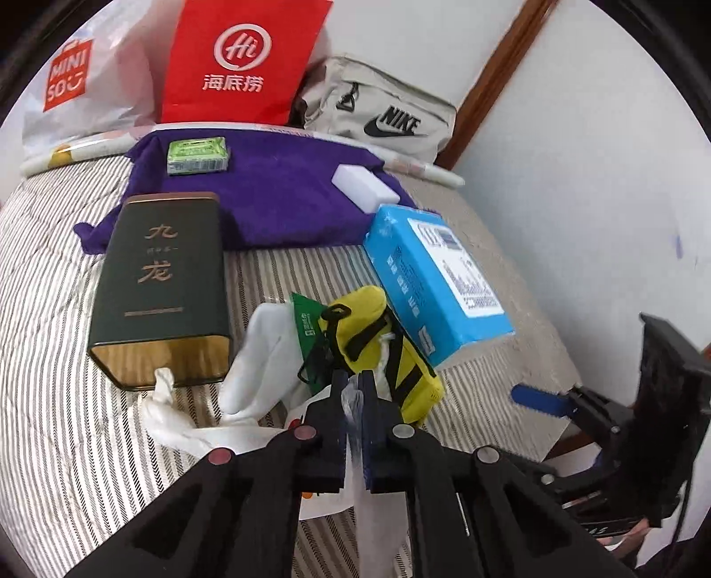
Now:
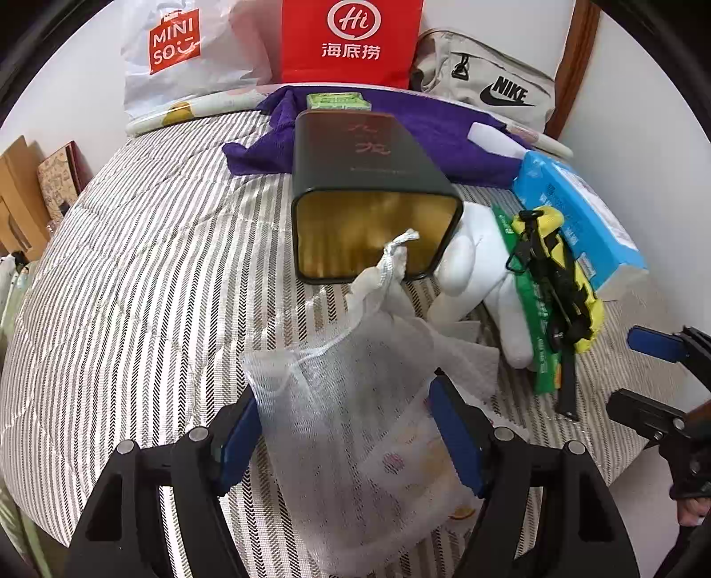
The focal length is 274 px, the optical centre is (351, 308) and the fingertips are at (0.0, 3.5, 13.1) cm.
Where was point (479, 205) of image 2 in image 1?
[279, 303]
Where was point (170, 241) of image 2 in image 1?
[36, 333]
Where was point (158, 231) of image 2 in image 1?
[28, 321]
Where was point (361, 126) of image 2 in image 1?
[161, 230]
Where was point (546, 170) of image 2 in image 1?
[396, 229]
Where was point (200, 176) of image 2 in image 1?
[61, 251]
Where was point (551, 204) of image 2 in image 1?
[397, 269]
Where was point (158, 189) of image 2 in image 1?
[30, 264]
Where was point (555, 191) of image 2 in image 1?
[402, 255]
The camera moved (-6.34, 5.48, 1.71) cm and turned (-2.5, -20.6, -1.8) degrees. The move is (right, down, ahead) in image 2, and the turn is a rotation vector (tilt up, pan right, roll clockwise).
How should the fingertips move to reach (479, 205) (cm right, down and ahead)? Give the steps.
Same point in image 1: (279, 303)
Lens distortion: too large to triangulate
Depth by eye ≈ 14.9 cm
Right of the camera ≈ 8.0 cm
Down from the camera ≈ -6.4 cm
Offset = (right, down, depth) - fingertips = (8.0, -6.4, 14.9) - (0.0, 3.5, 13.1) = (8.0, -9.9, 1.8) cm
Between the fingers? no
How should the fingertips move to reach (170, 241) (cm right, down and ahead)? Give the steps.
Same point in image 1: (36, 333)
Lens distortion: too large to triangulate
Depth by eye ≈ 16.0 cm
Right of the camera ≈ -12.8 cm
Down from the camera ≈ -4.8 cm
Offset = (right, down, depth) - fingertips = (-12.8, -4.8, 16.0) - (0.0, 3.5, 13.1) = (-12.8, -8.3, 2.9) cm
Between the fingers? no
